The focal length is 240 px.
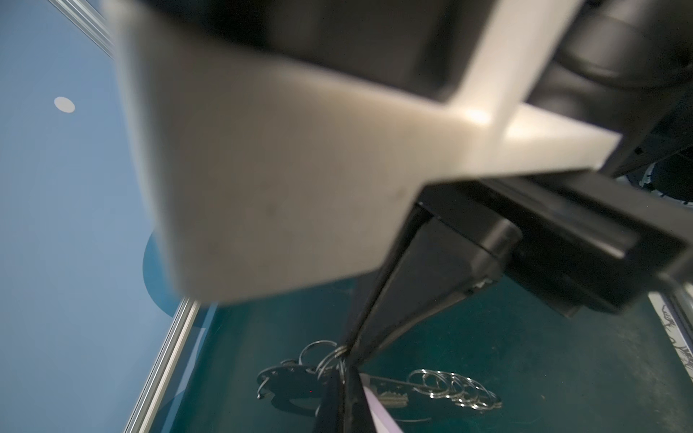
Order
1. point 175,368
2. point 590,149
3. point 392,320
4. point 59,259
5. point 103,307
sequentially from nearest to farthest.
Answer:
point 590,149
point 392,320
point 59,259
point 103,307
point 175,368

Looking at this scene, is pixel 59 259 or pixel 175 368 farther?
pixel 175 368

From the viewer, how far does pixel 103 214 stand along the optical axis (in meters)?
0.434

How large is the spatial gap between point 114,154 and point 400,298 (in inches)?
23.97

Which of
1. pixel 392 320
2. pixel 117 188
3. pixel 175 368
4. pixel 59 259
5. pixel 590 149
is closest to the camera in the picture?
pixel 590 149

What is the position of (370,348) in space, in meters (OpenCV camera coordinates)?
(0.012, 0.040, 0.097)

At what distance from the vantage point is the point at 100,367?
406 mm

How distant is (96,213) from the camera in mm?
427

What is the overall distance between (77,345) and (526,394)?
0.627 meters

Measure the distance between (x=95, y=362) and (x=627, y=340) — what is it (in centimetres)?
70.9

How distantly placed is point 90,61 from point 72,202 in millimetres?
253

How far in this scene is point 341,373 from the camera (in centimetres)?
8.7

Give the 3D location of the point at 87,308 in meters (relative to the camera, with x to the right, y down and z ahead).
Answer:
(-0.422, 0.102, 0.402)

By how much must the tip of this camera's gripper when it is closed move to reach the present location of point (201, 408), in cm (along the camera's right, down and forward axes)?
(-26.1, 24.1, 36.3)

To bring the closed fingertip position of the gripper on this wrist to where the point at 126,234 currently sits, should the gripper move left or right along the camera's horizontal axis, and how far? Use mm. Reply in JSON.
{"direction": "left", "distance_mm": 405}

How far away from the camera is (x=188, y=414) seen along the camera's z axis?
46.9 centimetres

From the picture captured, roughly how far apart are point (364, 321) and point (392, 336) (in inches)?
0.47

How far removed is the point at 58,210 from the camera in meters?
0.388

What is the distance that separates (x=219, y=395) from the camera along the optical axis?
45.1cm

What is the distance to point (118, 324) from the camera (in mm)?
434

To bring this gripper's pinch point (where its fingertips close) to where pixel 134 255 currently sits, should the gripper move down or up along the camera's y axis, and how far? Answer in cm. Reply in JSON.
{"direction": "up", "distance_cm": 2.7}

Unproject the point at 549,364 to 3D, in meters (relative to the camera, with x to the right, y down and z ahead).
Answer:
(0.214, 0.117, 0.248)

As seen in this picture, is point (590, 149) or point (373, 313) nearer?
point (590, 149)

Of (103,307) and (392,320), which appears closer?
(392,320)

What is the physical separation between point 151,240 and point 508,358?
24.63 inches

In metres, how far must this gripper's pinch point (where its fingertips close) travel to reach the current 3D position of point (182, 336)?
0.505

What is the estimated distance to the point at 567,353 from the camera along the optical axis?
246 mm
